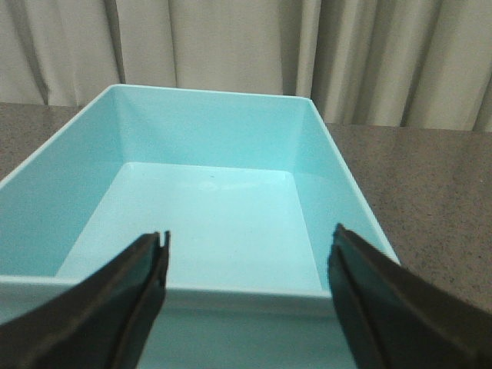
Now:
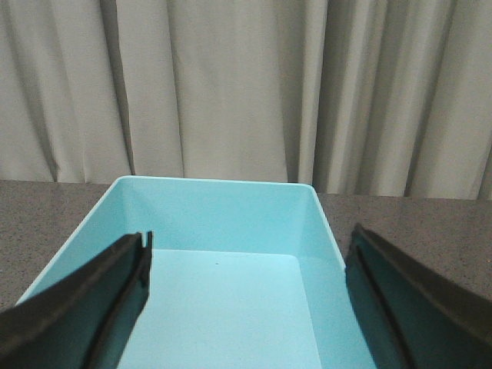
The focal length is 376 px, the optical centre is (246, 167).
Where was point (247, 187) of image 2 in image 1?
[243, 98]
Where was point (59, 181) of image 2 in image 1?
[50, 104]
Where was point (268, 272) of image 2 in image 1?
[263, 184]
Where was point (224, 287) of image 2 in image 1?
[219, 196]
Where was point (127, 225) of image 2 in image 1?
[120, 136]
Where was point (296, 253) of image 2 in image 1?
[293, 169]
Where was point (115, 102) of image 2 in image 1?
[105, 18]
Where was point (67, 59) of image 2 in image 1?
out of view
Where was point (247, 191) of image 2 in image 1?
[242, 103]
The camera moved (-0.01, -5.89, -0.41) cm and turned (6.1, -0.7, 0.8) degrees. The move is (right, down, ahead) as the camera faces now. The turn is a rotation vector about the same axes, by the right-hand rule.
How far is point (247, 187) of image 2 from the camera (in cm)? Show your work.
Match in image 1: (243, 98)
Lens distortion: small
Corrected for the turn = (243, 98) rotated by (-6.1, 0.7, -0.8) degrees = (247, 139)
Parallax in y = 139 - 187 = -48 px
Pixels from centre = 139 - 167 = -28 px
Depth = (focal length * move down - pixels from centre * move ahead) / parallax = (376 * (-5.89) - (-28) * (-0.41)) / (-48) = (-2214.64 - 11.48) / (-48) = -2226.12 / (-48) = 46.4 cm
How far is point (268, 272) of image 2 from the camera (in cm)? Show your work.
Match in image 1: (263, 184)
Lens distortion: small
Corrected for the turn = (263, 184) rotated by (-6.1, 0.7, -0.8) degrees = (268, 224)
Parallax in y = 224 - 272 = -48 px
Pixels from centre = 224 - 167 = 57 px
Depth = (focal length * move down - pixels from centre * move ahead) / parallax = (376 * (-5.89) - 57 * (-0.41)) / (-48) = (-2214.64 - (-23.37)) / (-48) = -2191.27 / (-48) = 45.7 cm
